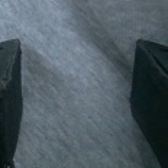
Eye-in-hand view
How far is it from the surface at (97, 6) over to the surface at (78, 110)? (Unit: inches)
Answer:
~1.5 inches
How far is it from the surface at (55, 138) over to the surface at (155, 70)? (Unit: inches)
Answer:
~1.4 inches
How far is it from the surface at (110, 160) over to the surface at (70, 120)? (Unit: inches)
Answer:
~0.6 inches
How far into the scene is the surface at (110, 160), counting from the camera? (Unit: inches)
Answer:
~3.8 inches
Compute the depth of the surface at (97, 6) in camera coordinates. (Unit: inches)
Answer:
~4.4 inches
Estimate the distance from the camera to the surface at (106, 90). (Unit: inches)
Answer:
~4.1 inches
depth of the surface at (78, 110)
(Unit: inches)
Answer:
~4.0 inches
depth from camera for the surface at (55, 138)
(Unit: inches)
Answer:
~3.8 inches
